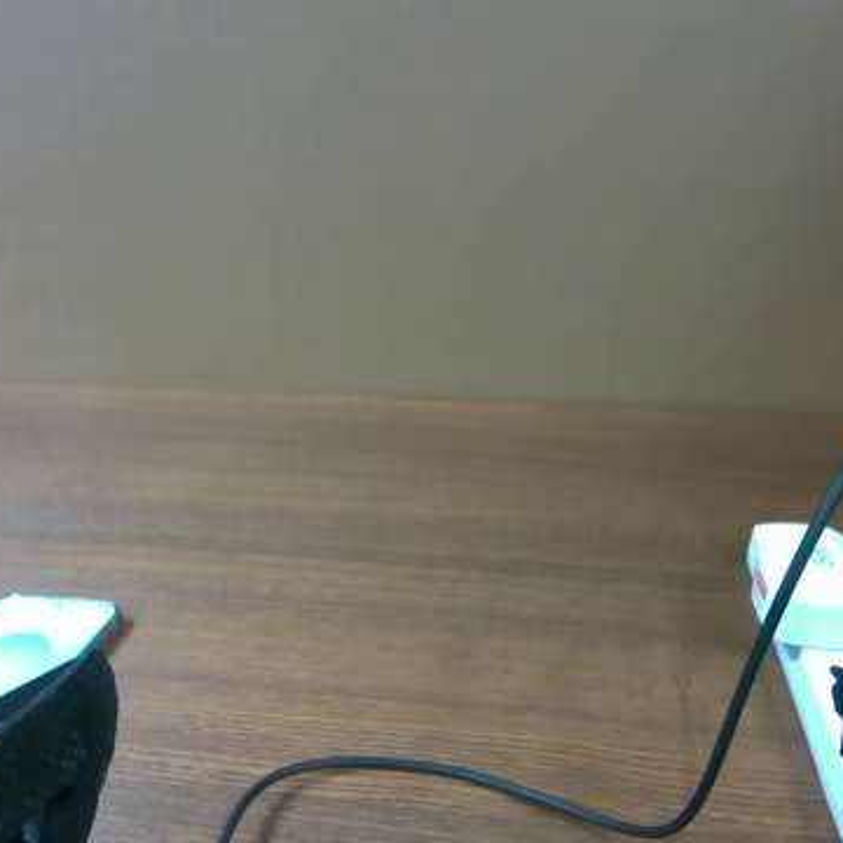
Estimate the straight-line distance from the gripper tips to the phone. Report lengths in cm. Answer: 35.6 centimetres
